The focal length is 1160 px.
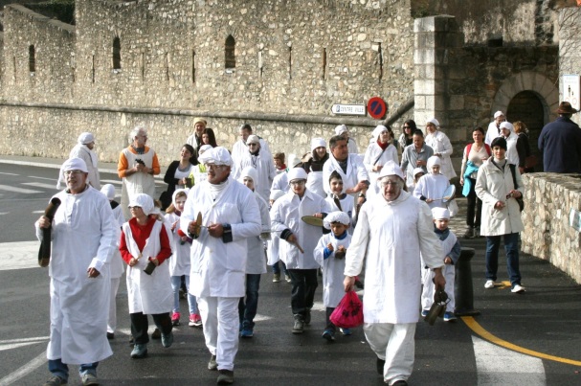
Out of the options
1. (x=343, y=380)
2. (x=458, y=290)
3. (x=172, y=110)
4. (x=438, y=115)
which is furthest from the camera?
(x=172, y=110)

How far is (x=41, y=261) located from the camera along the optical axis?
8.52 metres

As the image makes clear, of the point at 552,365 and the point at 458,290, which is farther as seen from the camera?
the point at 458,290

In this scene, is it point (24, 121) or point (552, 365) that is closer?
point (552, 365)

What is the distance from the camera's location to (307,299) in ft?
34.9

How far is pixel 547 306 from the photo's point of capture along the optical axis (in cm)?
1138

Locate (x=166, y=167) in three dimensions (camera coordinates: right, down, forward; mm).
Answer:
(-3487, -724, 32562)

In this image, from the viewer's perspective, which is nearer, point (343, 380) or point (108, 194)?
point (343, 380)

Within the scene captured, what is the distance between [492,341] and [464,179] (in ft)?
22.7

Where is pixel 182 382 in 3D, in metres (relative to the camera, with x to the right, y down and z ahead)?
(-0.80, 1.41, 8.63)

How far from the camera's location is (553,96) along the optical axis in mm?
21719

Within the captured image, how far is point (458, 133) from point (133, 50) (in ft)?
49.9

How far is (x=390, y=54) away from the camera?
23922 mm

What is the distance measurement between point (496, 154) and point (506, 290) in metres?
1.47

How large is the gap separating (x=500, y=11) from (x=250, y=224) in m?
15.6

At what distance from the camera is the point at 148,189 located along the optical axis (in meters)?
14.9

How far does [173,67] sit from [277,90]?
558 cm

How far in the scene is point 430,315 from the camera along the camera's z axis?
8.79 meters

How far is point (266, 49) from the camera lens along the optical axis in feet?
92.0

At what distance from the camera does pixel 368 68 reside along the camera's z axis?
80.7 ft

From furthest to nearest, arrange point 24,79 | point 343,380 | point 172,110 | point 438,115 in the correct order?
point 24,79 > point 172,110 > point 438,115 > point 343,380

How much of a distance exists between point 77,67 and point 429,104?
768 inches

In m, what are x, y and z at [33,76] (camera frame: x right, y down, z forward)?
(-9.21, -4.18, 41.56)
